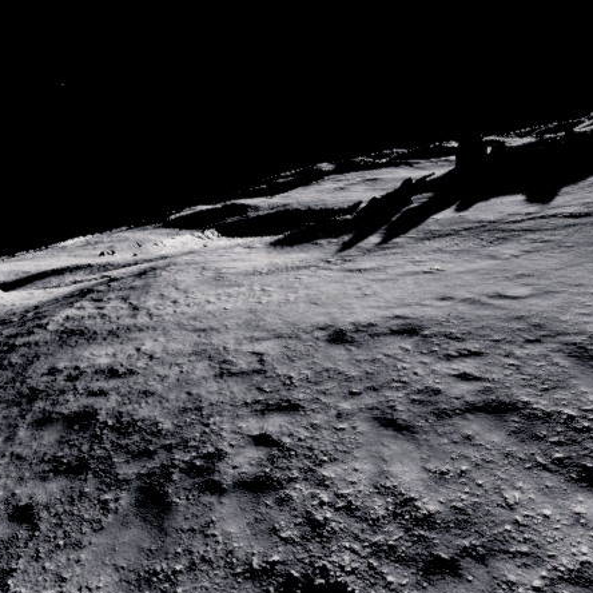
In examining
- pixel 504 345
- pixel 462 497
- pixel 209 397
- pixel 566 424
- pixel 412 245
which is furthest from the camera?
pixel 412 245

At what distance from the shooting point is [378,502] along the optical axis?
230 inches

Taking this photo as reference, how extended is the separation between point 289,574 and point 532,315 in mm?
8158

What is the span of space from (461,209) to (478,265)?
1601 centimetres

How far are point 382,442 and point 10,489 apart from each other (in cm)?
695

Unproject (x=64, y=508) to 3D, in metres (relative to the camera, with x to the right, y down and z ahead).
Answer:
(-3.80, 3.54, 7.57)

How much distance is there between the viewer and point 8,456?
381 inches

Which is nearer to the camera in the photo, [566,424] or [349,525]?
[349,525]

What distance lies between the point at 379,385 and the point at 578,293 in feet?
21.1

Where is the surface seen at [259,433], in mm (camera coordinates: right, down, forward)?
(-644, 2593, 8164)

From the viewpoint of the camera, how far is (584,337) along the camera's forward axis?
8.40m

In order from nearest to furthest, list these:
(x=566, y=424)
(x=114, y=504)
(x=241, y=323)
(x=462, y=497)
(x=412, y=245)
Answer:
1. (x=462, y=497)
2. (x=566, y=424)
3. (x=114, y=504)
4. (x=241, y=323)
5. (x=412, y=245)

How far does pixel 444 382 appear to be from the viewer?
26.8ft

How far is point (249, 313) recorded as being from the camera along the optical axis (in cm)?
1575

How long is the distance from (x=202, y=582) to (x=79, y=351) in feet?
38.9

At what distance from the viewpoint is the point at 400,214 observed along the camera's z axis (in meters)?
32.0

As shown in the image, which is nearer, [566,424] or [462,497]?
[462,497]

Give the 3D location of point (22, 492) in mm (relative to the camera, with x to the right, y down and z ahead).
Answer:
(-4904, 3561, 8323)

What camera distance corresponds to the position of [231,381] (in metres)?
10.6

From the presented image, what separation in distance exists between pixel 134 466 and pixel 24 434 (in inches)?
153

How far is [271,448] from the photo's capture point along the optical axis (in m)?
7.64

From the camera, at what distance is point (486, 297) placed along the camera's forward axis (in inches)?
475
